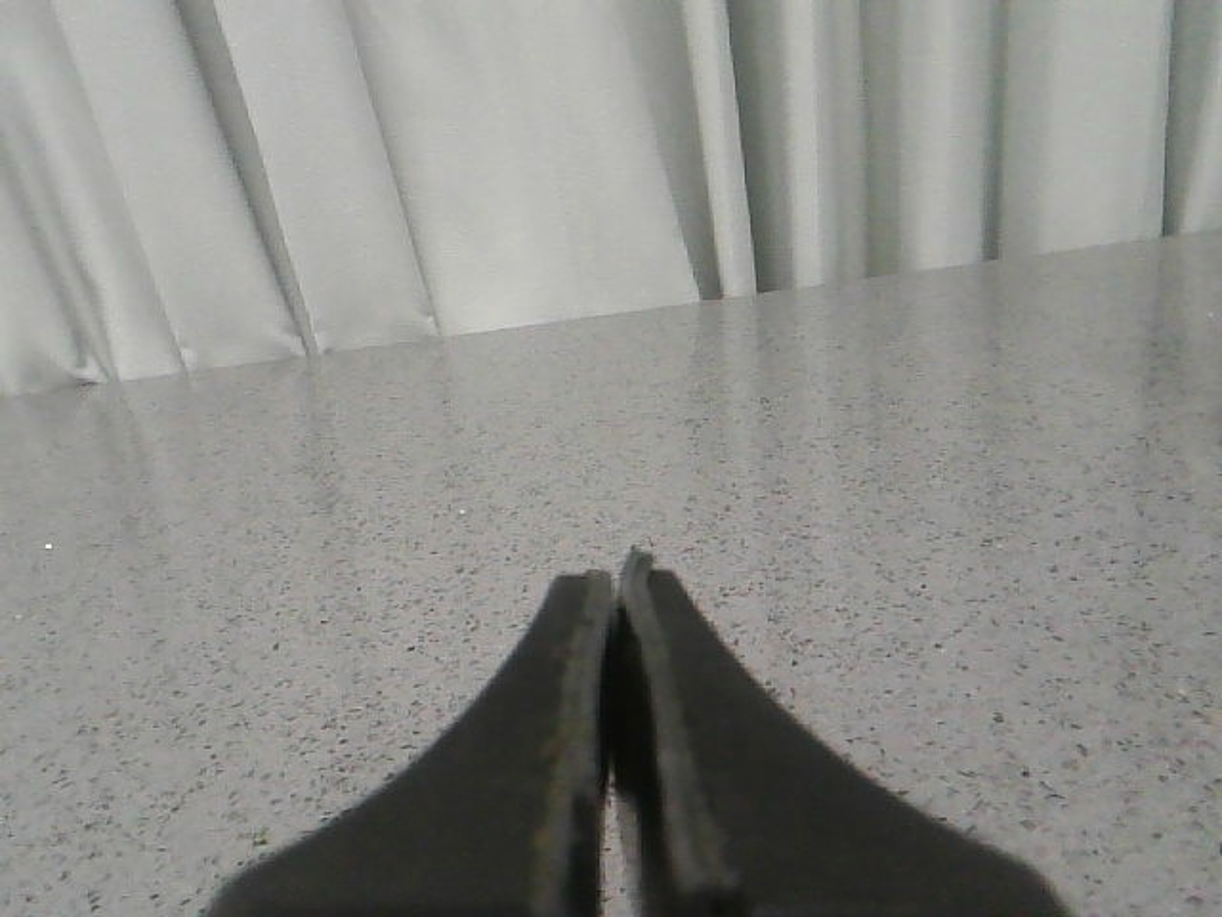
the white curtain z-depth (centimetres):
62.5
